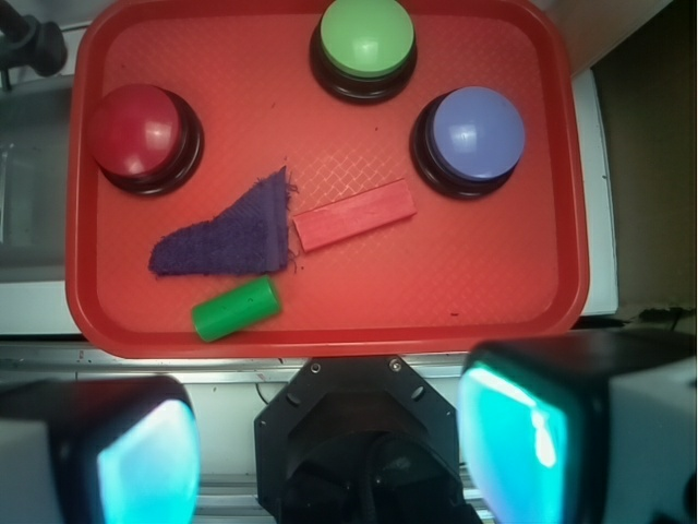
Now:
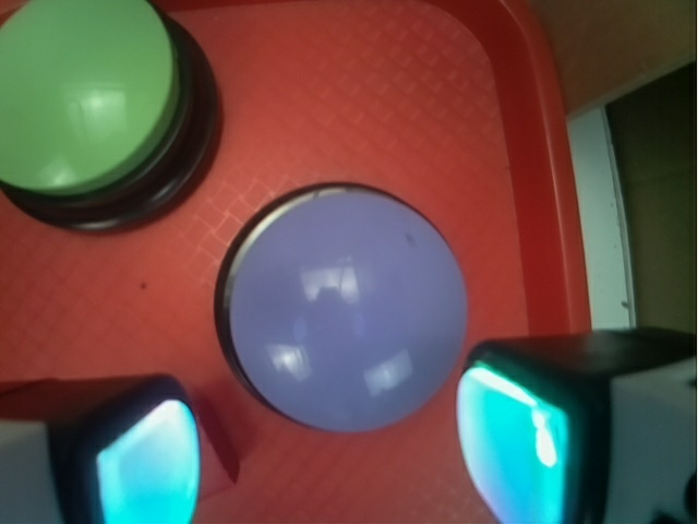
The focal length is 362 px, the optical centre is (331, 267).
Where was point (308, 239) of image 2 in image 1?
[463, 101]
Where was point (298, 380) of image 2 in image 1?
[456, 153]
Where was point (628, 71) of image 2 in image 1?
[596, 52]
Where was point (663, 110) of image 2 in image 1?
[621, 75]
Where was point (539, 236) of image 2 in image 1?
[556, 128]
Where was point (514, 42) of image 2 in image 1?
[547, 41]
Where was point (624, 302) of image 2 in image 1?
[604, 176]
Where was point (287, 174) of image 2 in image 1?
[441, 89]
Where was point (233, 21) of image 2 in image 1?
[420, 21]
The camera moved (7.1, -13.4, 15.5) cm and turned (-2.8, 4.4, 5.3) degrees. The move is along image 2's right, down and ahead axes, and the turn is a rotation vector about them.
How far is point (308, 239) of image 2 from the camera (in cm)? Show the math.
In image 1: (463, 101)
Lens distortion: small
Corrected for the turn = (463, 101) rotated by (2.8, -4.4, -5.3) degrees = (419, 73)
Shift in y = 73 - 239 = -166 px
Pixels from centre = 73 - 267 = -194 px
Depth = (focal length * move down - pixels from centre * move ahead) / shift = (362 * (-13.4) - (-194) * 15.5) / (-166) = (-4850.8 - (-3007)) / (-166) = -1843.8 / (-166) = 11.1 cm
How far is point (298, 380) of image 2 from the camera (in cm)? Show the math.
In image 1: (456, 153)
Lens distortion: small
Corrected for the turn = (456, 153) rotated by (2.8, -4.4, -5.3) degrees = (416, 126)
Shift in y = 126 - 380 = -254 px
Pixels from centre = 126 - 267 = -141 px
Depth = (focal length * move down - pixels from centre * move ahead) / shift = (362 * (-13.4) - (-141) * 15.5) / (-254) = (-4850.8 - (-2185.5)) / (-254) = -2665.3 / (-254) = 10.5 cm
